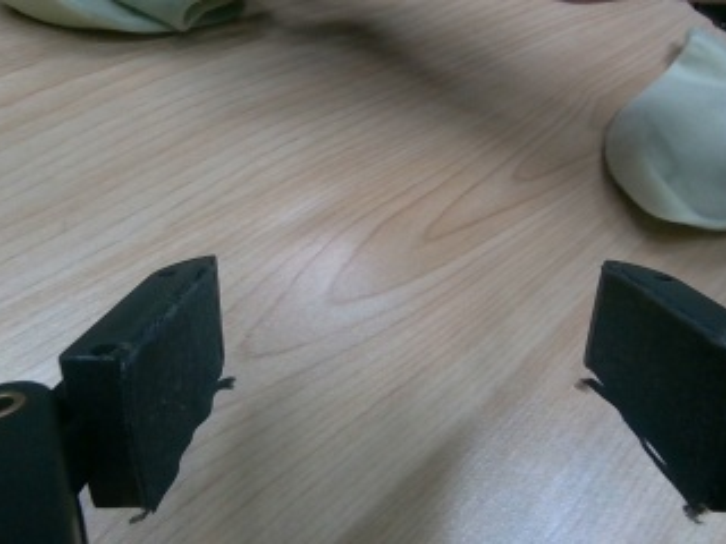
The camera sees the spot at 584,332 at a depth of 14.9 centimetres.
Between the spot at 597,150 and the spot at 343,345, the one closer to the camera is the spot at 343,345.
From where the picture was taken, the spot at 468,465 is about 12.0 centimetres away.
